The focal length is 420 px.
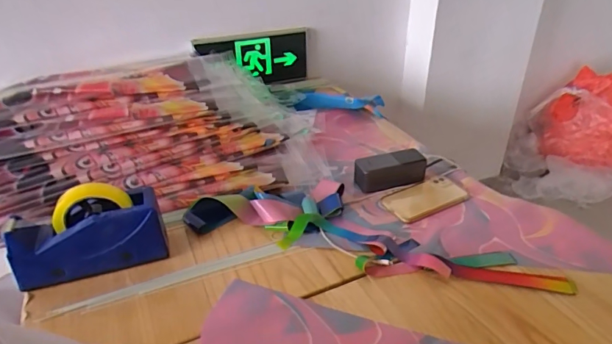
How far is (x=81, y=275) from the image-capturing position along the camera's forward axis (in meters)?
0.60

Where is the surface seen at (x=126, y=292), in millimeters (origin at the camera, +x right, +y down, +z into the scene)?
(-250, 168, 585)

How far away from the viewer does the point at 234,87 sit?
0.93 m

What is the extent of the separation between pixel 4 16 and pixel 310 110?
2.257 ft

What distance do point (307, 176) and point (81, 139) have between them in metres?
0.42

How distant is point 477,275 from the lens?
603 millimetres

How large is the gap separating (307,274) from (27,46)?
82.7 centimetres

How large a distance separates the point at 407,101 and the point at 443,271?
3.579 ft

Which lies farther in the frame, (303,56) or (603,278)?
(303,56)

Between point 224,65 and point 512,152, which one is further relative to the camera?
point 512,152

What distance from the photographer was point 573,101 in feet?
5.26

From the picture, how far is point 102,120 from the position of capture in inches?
31.78

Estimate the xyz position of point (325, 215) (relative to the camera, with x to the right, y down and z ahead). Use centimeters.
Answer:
(3.3, 7.4, 71.3)

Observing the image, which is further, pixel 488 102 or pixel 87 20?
pixel 488 102

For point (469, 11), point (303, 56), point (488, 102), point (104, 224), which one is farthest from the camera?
point (488, 102)

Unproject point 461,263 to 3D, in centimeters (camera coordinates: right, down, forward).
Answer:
(23.2, 13.6, 62.6)

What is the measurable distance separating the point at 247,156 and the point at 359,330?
0.41m

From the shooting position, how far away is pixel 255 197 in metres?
0.72

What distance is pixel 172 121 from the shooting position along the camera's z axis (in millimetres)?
820

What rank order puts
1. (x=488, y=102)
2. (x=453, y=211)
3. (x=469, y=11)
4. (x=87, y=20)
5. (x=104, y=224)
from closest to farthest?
(x=104, y=224)
(x=453, y=211)
(x=87, y=20)
(x=469, y=11)
(x=488, y=102)

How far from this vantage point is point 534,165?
1682 millimetres

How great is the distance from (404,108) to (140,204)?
4.013 feet

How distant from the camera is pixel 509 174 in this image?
5.641 feet
